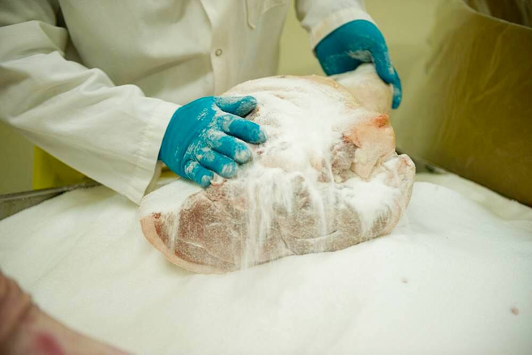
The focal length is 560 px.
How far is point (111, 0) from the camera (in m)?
1.038
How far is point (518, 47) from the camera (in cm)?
104.9
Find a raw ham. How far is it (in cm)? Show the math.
Location: (292, 180)
Opposite edges: (162, 250), (390, 125)
Apparent size = √((390 − 162)² + (250 − 125)²) = 260 px
Real size ≈ 38.8 cm
Depth = focal length × real size / apparent size = 560 × 38.8 / 260 = 83.6 cm
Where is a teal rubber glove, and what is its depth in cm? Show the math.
Location: (210, 138)
Opposite edges: (165, 163), (256, 106)
Apparent size = √((256 − 165)² + (163 − 106)²) = 107 px
Real size ≈ 17.1 cm
Depth = focal length × real size / apparent size = 560 × 17.1 / 107 = 89.5 cm
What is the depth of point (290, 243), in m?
0.832
